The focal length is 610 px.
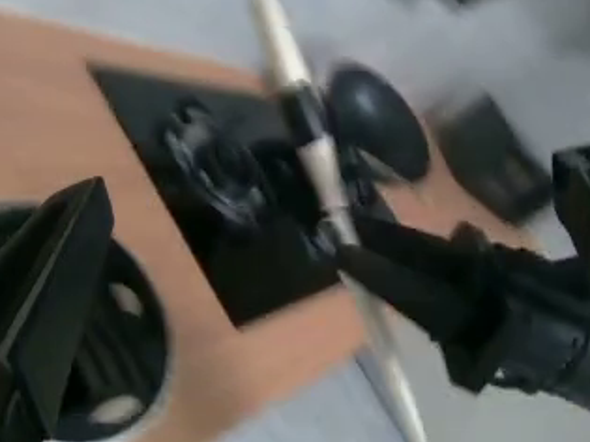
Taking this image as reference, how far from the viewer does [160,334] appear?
34.3 cm

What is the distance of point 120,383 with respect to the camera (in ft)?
1.02

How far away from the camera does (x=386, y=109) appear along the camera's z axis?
1210 millimetres

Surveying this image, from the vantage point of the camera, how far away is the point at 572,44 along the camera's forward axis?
73.31 inches

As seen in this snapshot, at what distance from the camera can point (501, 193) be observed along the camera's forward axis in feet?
5.59

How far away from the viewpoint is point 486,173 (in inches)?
66.45

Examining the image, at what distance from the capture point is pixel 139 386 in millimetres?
317

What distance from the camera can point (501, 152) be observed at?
1673mm
